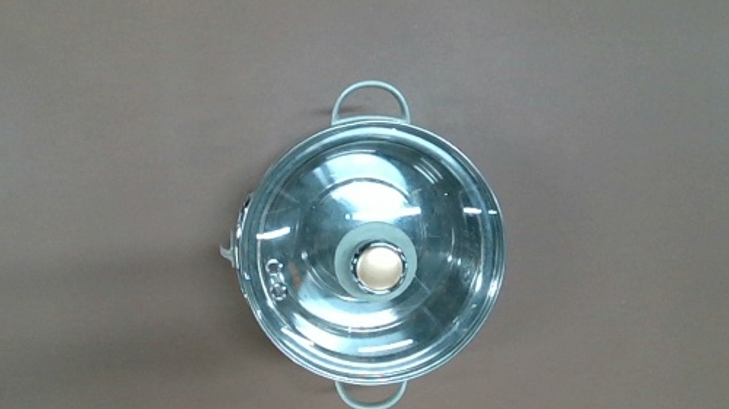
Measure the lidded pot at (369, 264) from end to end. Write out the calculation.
True size ~ 25.5 cm
Opposite edges: (278, 347), (465, 156)
Apparent size = sqrt((465 - 278)**2 + (347 - 156)**2) = 267 px
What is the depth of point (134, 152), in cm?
61.7
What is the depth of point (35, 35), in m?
0.596
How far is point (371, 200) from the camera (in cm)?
55.2
